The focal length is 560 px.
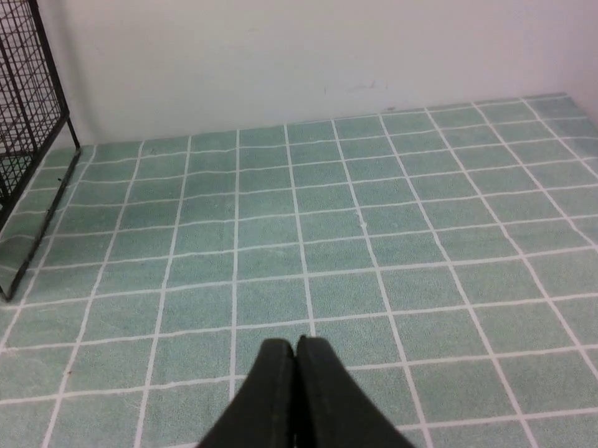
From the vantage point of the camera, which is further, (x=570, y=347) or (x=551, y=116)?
(x=551, y=116)

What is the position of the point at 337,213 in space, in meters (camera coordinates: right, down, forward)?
(0.030, -0.008, 0.442)

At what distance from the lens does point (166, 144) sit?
56.7cm

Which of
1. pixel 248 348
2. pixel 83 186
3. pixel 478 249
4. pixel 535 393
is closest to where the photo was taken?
pixel 535 393

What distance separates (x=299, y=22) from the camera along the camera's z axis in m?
0.53

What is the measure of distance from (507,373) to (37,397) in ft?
0.86

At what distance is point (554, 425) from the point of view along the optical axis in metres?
0.28

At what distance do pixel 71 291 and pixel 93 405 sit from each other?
4.22 inches

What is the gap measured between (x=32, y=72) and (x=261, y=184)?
237 mm

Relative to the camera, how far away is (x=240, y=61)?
0.55 meters

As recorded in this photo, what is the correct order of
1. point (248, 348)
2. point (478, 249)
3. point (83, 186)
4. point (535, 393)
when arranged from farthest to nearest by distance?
point (83, 186), point (478, 249), point (248, 348), point (535, 393)

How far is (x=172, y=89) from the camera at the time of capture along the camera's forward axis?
0.56m

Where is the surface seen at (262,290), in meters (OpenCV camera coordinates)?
(-0.024, 0.044, 0.376)

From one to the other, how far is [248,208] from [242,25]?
18.4 cm

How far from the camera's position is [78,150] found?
56.9cm

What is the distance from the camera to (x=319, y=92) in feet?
1.87

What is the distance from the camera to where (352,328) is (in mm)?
341

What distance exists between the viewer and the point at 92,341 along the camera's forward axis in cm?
35.0

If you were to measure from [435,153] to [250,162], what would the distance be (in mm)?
166

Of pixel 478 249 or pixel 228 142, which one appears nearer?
pixel 478 249

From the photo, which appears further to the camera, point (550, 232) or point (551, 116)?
point (551, 116)

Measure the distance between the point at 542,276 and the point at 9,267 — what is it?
1.232 feet

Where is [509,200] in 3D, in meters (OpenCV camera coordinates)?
(0.160, -0.018, 0.439)
